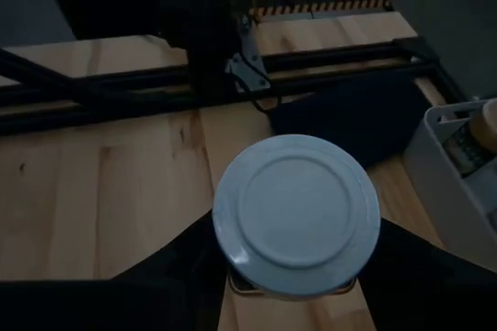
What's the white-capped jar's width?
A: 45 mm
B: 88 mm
A
